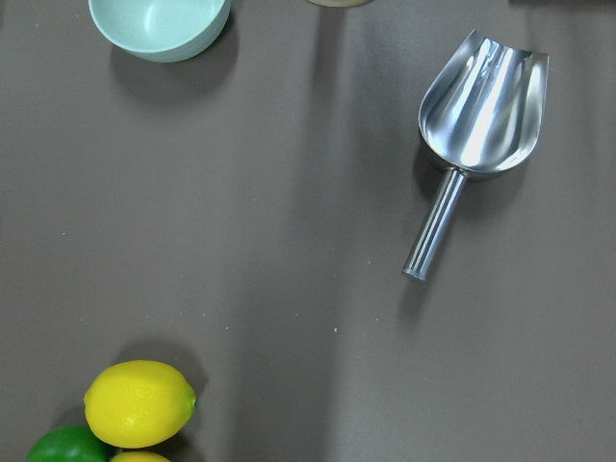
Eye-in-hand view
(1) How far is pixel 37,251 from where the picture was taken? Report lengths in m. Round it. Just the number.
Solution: 0.44
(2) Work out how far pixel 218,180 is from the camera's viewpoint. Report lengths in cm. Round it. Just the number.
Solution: 43
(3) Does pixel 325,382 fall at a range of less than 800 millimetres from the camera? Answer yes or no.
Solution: yes
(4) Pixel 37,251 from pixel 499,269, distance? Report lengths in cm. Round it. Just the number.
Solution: 43
